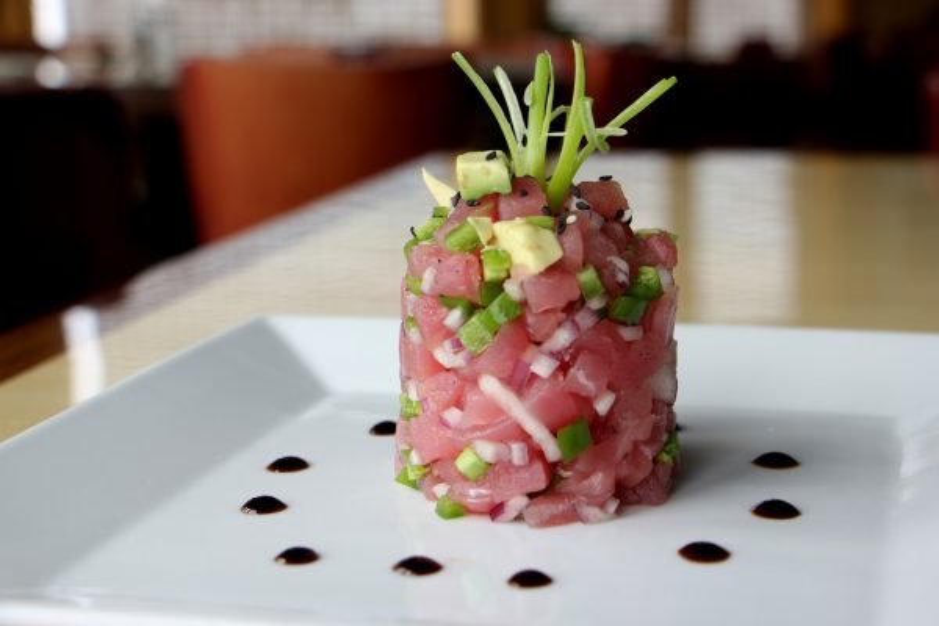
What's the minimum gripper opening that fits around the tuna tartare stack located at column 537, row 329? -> 6.1 cm
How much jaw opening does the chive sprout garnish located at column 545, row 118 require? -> 4.1 cm
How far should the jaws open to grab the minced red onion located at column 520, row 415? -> 0.3 cm
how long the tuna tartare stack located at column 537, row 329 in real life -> 10.5 cm
